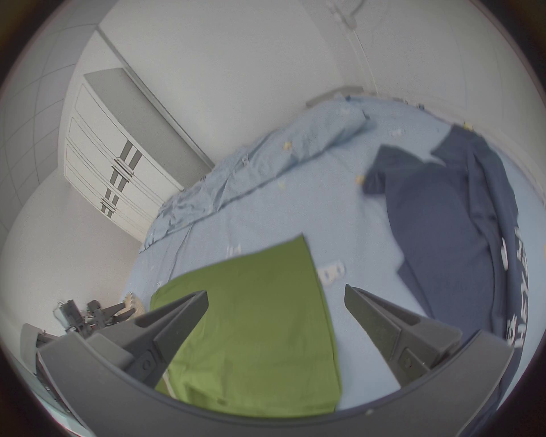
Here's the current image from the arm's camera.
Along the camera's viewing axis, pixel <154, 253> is 69.1 cm out.
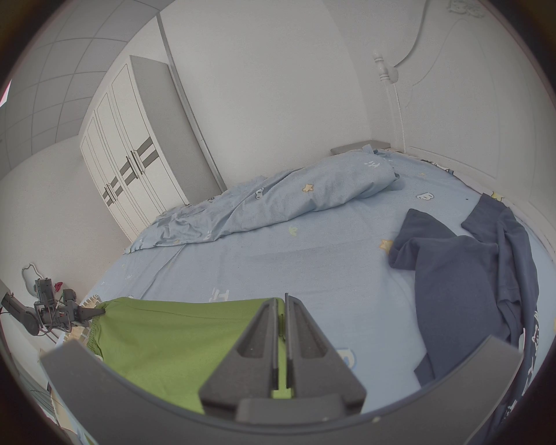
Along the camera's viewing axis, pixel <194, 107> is 113.1 cm out.
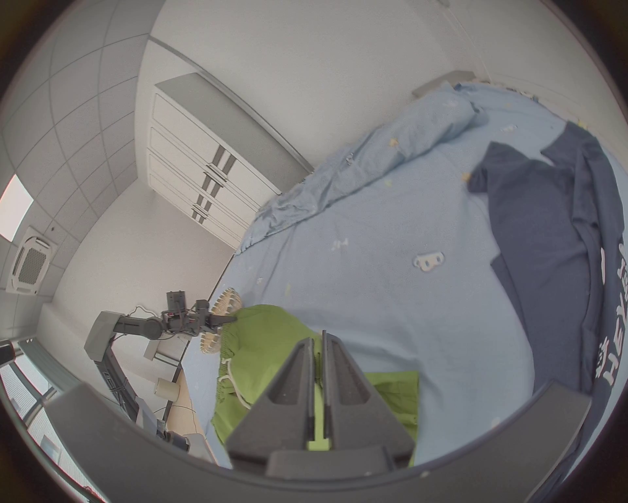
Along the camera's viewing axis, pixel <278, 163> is 141.6 cm out.
